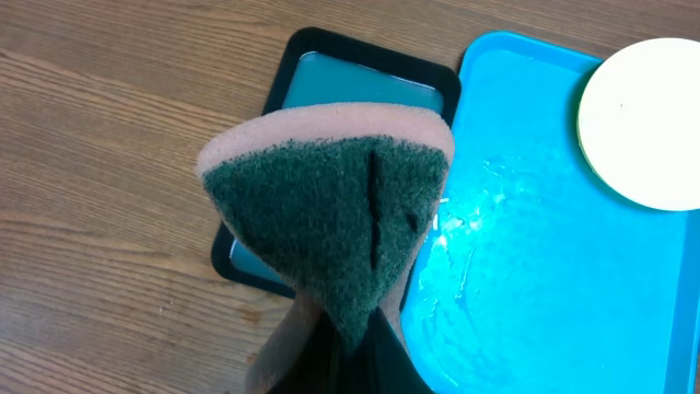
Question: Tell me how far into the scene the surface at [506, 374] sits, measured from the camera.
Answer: 0.355m.

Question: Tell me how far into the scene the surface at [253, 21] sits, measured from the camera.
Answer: 0.415m.

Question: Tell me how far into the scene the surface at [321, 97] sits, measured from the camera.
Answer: 0.395m.

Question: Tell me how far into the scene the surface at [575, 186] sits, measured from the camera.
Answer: 0.391m.

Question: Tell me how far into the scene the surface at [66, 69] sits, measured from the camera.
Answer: 0.396m.

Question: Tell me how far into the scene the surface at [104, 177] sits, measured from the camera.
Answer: 0.376m.

